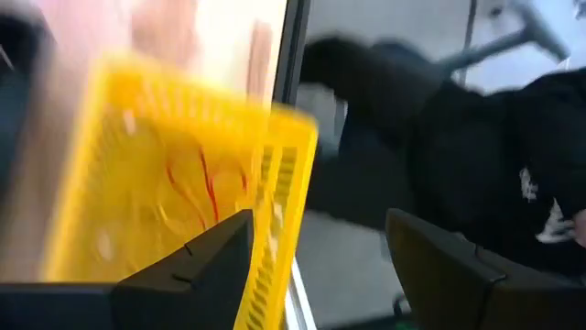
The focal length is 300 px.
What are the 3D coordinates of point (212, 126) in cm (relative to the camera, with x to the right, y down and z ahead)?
(-5.0, -2.5, 17.7)

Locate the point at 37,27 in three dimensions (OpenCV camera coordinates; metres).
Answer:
(-0.126, -0.068, 0.143)

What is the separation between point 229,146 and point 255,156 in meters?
0.019

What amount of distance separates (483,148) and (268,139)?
50.3 centimetres

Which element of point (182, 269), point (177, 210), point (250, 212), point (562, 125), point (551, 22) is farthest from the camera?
point (551, 22)

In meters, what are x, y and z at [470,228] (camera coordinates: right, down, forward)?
(0.335, 0.116, 0.565)

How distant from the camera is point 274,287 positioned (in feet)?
0.561

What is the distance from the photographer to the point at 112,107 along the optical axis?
0.142m

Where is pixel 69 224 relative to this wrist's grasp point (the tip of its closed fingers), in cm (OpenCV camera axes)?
(-9.9, 0.3, 0.5)

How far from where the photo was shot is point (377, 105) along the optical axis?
0.615 meters

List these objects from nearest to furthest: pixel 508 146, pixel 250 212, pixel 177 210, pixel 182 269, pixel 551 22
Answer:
pixel 182 269 < pixel 250 212 < pixel 177 210 < pixel 508 146 < pixel 551 22

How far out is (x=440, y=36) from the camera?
1683 mm

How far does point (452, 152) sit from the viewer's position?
0.564 m

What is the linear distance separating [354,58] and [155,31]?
514 mm

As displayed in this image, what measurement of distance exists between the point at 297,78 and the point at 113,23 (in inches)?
4.79

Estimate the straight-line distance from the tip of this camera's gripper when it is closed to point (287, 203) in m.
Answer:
0.069

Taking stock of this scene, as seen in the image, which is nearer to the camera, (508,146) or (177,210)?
(177,210)

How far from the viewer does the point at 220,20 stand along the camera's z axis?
19.3 centimetres

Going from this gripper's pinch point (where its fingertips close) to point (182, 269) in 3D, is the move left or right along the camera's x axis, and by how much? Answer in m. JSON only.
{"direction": "left", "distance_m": 0.034}

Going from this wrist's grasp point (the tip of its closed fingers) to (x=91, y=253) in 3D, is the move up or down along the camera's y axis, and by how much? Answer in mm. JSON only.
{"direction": "down", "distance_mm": 28}

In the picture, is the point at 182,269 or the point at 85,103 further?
the point at 85,103

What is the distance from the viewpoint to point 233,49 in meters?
0.199

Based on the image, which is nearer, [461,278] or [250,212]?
[461,278]

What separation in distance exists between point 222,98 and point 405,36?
1635 millimetres

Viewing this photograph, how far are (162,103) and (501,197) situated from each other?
0.585 m

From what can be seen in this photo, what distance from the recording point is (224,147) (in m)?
0.200

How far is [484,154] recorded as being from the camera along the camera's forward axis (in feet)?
1.765
